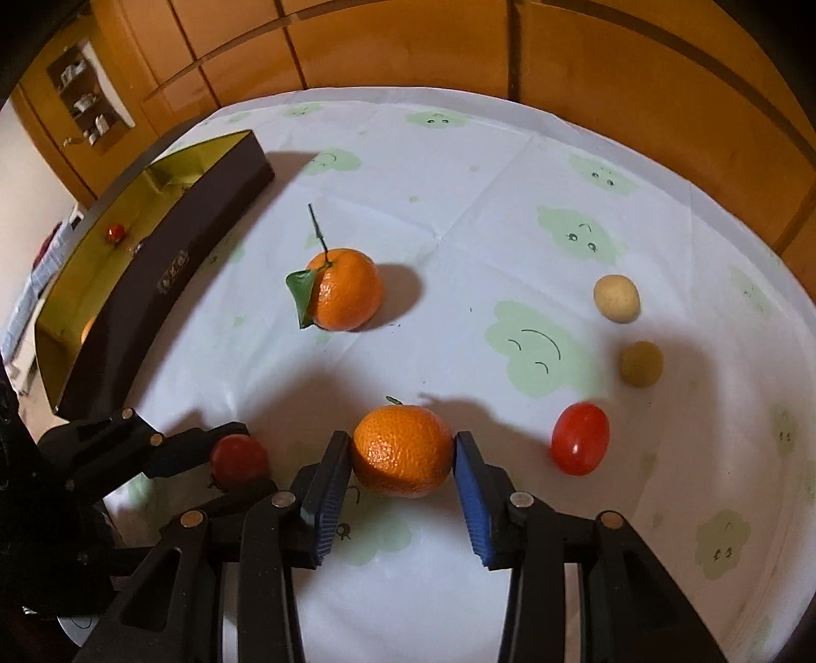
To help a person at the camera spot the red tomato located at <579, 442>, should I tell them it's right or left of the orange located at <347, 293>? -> Right
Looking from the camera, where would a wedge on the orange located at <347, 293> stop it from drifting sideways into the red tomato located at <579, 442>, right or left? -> Right
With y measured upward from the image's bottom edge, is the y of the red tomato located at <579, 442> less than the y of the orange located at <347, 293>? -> Yes
